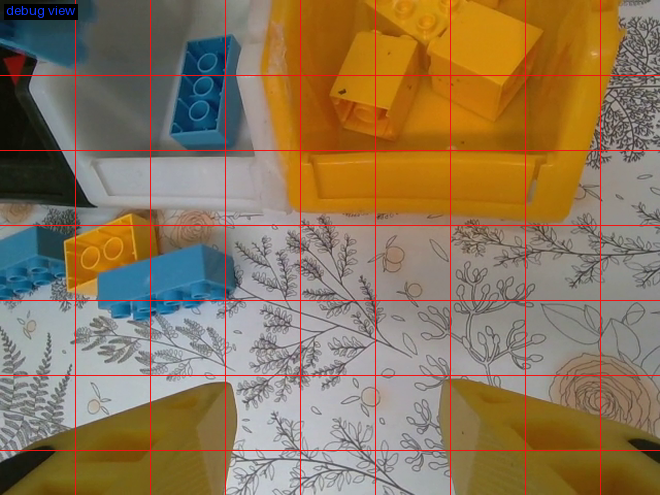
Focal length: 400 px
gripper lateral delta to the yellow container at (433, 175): 0.041 m to the right.
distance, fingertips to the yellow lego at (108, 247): 0.187 m.
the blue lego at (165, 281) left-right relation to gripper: Left.
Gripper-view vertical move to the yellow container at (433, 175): Up.
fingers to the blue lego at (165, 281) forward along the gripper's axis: 0.104 m.
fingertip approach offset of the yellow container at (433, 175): 0.093 m.
